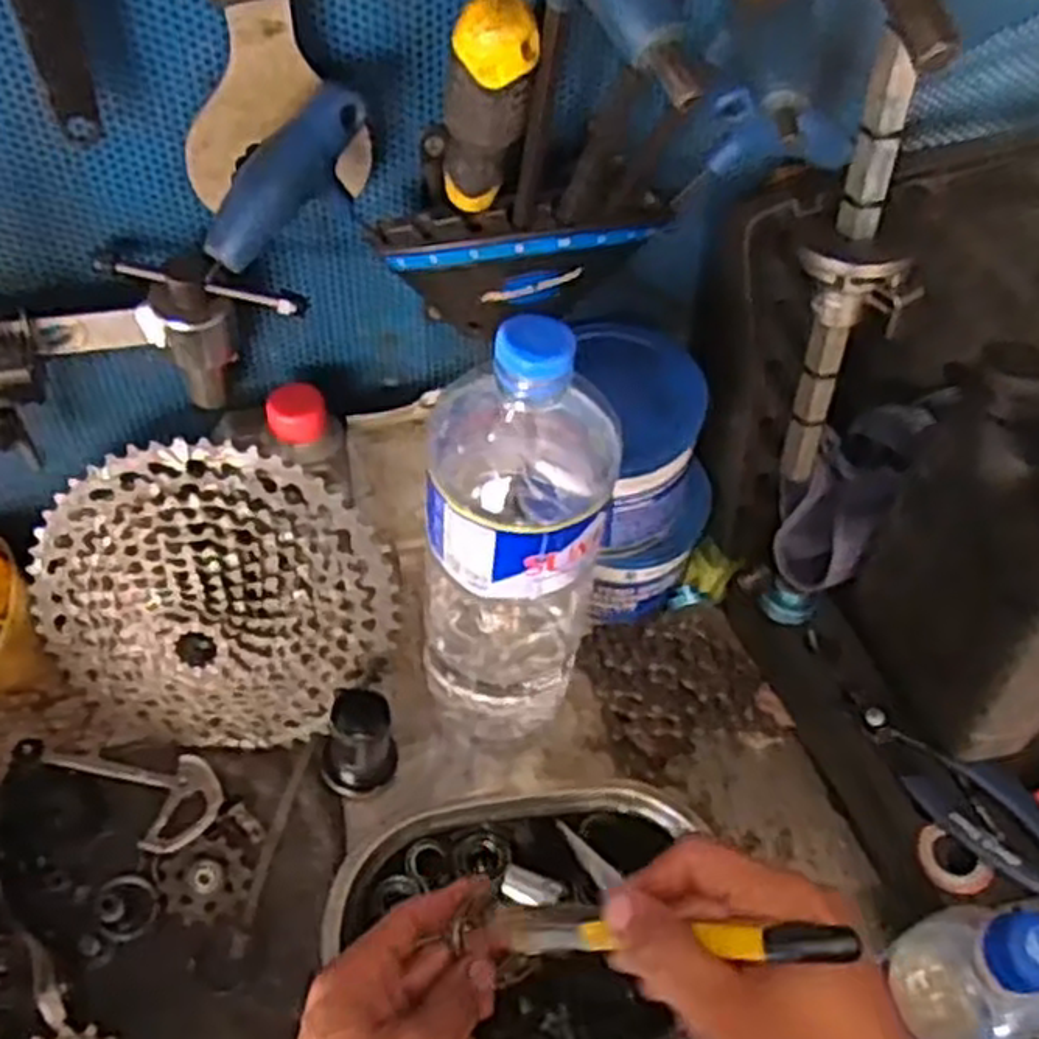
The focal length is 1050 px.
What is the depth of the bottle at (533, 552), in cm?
54.2
